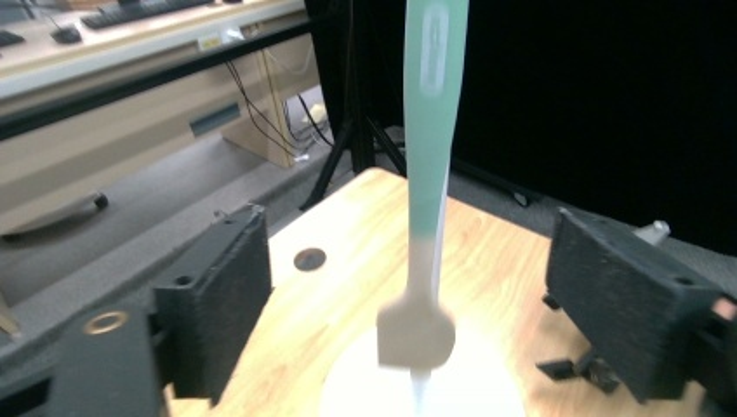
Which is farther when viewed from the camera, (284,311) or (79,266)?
(79,266)

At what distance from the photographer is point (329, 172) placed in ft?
4.941

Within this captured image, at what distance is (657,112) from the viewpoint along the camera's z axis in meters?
1.032

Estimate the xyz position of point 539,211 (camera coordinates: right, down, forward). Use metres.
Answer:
(0.697, 0.009, 1.536)

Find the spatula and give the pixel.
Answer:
(431, 131)

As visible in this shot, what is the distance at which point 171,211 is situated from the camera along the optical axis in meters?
1.628

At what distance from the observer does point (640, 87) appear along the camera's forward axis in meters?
1.024

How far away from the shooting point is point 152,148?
52.35 inches

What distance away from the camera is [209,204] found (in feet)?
5.402

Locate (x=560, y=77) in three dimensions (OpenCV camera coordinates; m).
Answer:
(0.584, -0.401, 1.142)

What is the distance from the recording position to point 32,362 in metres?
1.163

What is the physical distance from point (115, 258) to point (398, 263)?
134.1 centimetres

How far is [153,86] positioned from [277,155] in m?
0.899

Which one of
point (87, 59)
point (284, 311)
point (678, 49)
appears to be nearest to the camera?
point (284, 311)

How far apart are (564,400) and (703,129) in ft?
3.285

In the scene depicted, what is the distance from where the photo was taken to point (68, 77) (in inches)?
41.13

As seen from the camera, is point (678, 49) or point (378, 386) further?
point (678, 49)

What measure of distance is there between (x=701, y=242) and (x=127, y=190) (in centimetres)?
227.2
